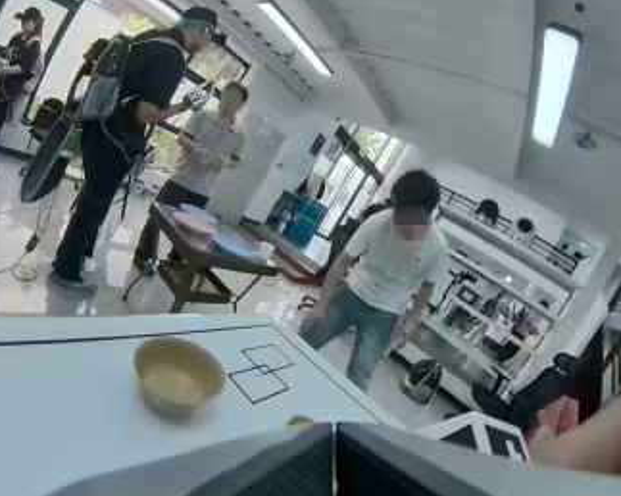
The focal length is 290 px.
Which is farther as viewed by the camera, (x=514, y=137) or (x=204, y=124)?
(x=514, y=137)

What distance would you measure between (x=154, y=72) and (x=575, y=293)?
4126 millimetres

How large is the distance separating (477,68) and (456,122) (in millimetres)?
1164

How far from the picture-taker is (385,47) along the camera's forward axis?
2.703 m

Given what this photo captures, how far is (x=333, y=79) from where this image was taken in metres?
4.214

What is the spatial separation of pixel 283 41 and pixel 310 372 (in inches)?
180.48

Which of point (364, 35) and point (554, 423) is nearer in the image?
point (554, 423)

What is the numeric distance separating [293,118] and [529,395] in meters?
5.296

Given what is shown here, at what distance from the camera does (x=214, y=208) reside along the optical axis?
14.746 ft

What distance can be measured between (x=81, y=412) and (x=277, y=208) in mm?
5546

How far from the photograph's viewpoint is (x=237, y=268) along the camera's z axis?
4.750 feet

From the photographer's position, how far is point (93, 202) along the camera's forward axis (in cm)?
135.8

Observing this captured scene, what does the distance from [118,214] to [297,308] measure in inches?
86.10

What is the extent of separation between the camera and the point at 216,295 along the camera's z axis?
161.4 centimetres

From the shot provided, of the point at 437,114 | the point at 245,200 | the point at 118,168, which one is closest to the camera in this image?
the point at 118,168

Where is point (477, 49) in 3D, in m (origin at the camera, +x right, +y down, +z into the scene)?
(1.325, -1.680, 1.961)

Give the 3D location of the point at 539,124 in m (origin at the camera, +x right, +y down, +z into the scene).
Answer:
(1.713, -1.004, 1.791)

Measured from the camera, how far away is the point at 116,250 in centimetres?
216.0

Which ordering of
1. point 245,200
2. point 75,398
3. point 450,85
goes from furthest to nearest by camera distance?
point 245,200, point 450,85, point 75,398

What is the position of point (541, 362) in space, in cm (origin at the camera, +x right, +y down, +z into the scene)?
(255.9, 121.5, 249.5)

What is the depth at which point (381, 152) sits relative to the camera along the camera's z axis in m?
5.129

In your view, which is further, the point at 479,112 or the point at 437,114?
the point at 437,114

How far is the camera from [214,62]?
4.010 m
